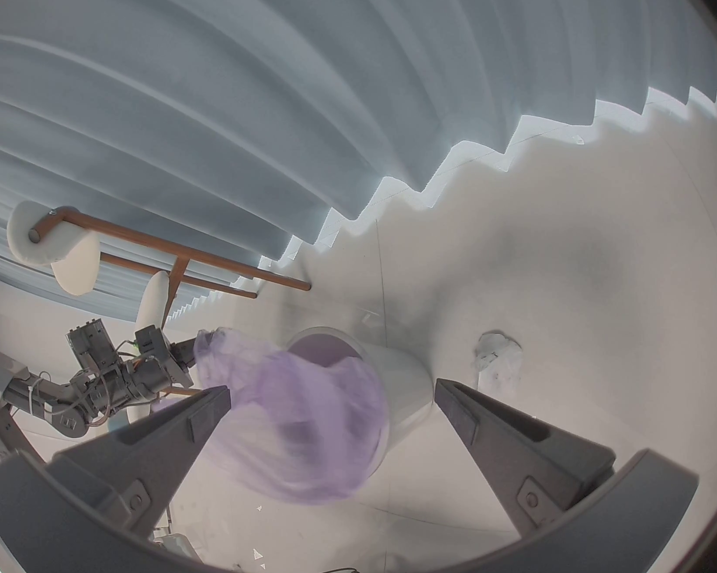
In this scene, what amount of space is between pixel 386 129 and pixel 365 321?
0.423m

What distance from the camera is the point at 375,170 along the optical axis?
0.565 meters

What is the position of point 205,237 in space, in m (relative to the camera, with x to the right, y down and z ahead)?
(-0.555, -0.178, 0.710)

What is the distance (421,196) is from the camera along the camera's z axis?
22.08 inches

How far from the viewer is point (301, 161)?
43.4cm

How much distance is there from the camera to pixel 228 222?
643 mm

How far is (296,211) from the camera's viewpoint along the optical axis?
631mm

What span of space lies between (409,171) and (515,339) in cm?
39.3

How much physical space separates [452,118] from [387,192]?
266 millimetres

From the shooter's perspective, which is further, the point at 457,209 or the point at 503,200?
the point at 457,209

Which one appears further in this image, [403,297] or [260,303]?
[260,303]

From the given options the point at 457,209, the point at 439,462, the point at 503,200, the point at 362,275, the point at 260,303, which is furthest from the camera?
the point at 260,303

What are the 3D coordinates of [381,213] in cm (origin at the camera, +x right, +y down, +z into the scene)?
(6.7, -20.7, 62.8)

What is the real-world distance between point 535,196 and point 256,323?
3.168 feet

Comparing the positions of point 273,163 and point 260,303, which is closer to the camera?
point 273,163

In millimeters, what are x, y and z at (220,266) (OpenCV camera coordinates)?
(-340, -47, 501)

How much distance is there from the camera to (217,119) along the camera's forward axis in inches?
11.40

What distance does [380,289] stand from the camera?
56.3cm

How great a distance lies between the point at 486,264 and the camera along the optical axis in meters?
0.427

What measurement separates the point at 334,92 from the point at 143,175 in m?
0.542

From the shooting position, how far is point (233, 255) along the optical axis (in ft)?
2.683

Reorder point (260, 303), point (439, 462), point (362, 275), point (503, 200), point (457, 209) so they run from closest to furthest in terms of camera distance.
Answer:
point (439, 462) < point (503, 200) < point (457, 209) < point (362, 275) < point (260, 303)

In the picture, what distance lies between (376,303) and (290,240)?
1.530ft
